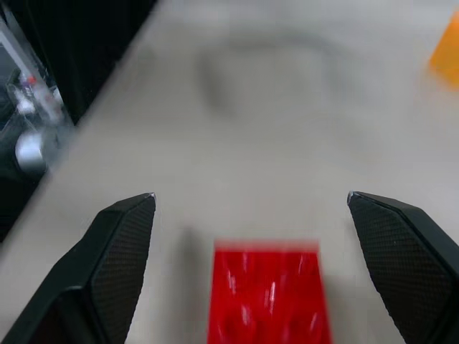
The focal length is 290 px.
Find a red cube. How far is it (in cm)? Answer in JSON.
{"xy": [270, 294], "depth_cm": 8.4}
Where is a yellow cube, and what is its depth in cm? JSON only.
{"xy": [447, 42], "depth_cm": 18.0}
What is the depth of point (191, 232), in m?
0.13
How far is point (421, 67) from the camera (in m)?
0.20
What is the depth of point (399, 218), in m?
0.07
